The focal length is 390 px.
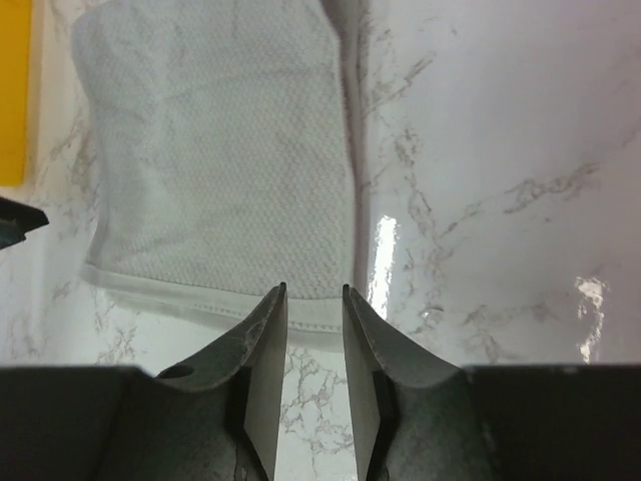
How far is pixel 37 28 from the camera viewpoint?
1.312 ft

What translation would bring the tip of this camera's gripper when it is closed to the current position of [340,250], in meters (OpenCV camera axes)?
(0.014, -0.016, 0.078)

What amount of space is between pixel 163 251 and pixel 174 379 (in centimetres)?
25.8

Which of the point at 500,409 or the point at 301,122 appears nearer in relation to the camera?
the point at 500,409

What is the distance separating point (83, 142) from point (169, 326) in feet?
0.648

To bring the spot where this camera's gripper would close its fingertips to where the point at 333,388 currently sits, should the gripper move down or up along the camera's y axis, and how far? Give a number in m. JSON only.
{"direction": "down", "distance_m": 0.066}

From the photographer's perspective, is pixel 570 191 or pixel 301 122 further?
pixel 301 122

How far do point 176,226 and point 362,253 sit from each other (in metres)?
0.155

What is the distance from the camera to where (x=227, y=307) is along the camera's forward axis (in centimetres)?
27.3

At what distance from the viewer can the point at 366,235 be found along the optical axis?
21.8 cm

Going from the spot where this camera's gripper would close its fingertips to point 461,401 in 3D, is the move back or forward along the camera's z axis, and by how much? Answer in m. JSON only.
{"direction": "back", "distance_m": 0.114}

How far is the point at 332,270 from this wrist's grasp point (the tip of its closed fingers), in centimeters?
8.1

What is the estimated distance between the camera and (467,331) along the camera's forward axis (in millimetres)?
192

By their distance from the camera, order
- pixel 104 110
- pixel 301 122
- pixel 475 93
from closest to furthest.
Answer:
pixel 475 93, pixel 301 122, pixel 104 110

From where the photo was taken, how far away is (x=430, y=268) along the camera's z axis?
0.657 feet

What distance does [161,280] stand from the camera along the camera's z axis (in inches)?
12.17

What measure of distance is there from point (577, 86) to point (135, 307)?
33.4cm

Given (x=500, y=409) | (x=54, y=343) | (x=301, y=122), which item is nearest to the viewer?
(x=500, y=409)

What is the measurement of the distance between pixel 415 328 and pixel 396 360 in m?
0.131

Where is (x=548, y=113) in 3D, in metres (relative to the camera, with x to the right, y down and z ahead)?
(0.102, -0.056, 0.171)

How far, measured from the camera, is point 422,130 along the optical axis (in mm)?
200

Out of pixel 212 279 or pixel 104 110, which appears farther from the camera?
pixel 104 110

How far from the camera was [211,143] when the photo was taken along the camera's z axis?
0.277 meters

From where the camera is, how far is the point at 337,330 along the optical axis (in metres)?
0.229

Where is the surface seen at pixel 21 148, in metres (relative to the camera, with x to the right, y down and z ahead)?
(-0.320, -0.100, 0.417)

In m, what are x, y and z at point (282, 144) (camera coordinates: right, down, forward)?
(-0.022, -0.061, 0.245)
